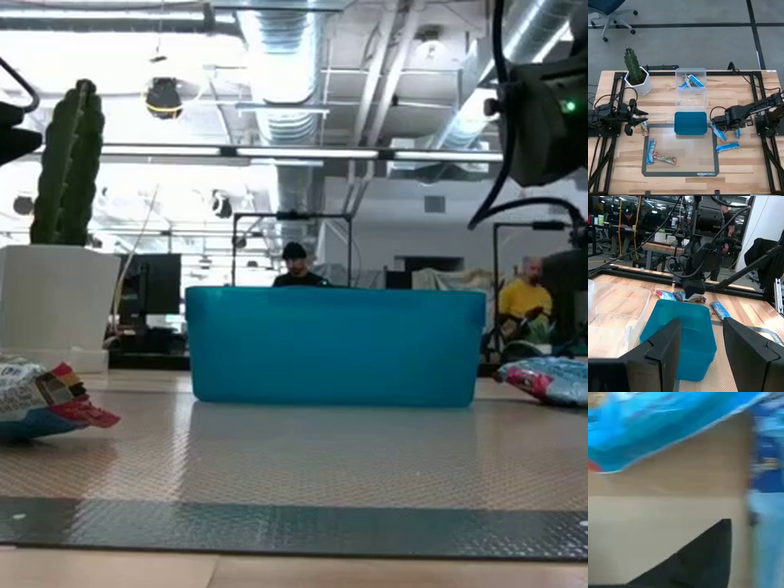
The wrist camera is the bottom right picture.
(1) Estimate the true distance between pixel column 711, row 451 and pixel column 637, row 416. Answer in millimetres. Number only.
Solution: 43
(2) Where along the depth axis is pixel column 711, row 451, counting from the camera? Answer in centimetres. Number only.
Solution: 12.4
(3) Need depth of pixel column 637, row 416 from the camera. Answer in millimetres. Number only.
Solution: 91
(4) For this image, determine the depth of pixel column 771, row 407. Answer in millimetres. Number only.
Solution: 95
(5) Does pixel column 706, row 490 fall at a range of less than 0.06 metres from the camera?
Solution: no
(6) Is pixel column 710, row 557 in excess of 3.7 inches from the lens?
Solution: no
